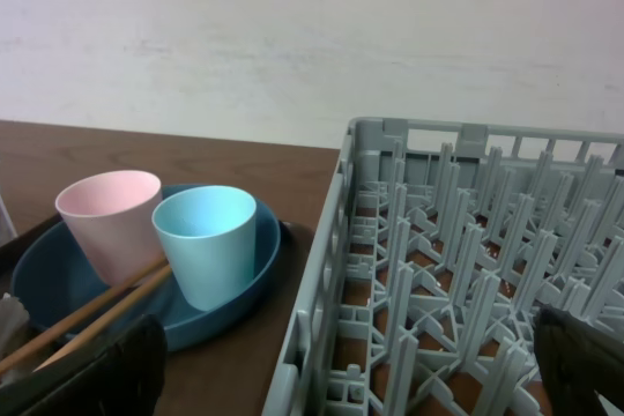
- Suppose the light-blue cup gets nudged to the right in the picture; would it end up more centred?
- Yes
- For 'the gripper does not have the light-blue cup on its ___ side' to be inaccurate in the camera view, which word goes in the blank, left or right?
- Left
